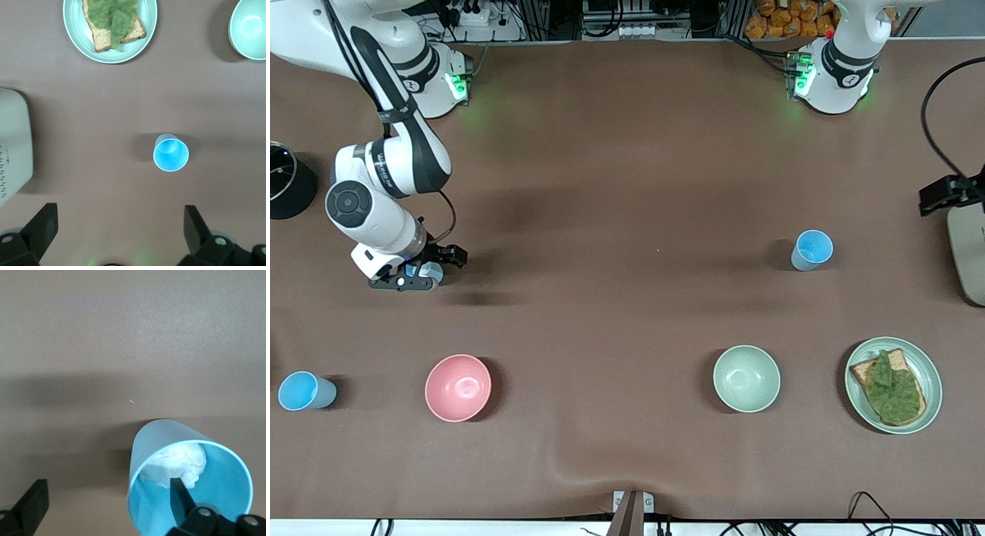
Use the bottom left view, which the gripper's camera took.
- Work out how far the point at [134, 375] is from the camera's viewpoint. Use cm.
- The estimated depth of the point at [134, 375] from the camera is 19.0 centimeters.
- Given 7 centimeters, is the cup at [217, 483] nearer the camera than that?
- no
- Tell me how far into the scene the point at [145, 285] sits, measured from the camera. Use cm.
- The point at [145, 285] sits 17.7 centimeters from the camera.
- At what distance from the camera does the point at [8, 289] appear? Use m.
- The camera sees the point at [8, 289] at a depth of 0.171 meters.
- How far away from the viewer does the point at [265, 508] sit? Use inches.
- The camera sees the point at [265, 508] at a depth of 8.9 inches.
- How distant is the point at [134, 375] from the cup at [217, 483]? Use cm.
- From the cup at [217, 483] to the point at [134, 375] it is 10.8 centimeters.
